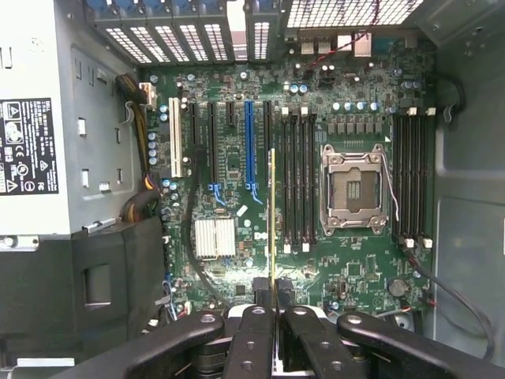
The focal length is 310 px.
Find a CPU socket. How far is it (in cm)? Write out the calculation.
Pixel: (353, 181)
Edge pixels: (353, 153), (353, 227)
Size in pixels = 227 - 153 = 74 px
Physical size ≈ 8.2 cm
Distance from the camera = focal length × physical size / size in pixels = 310 × 8.2 / 74 = 34.4 cm
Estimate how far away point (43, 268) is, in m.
0.212
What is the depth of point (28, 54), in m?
0.203
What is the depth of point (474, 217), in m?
0.290
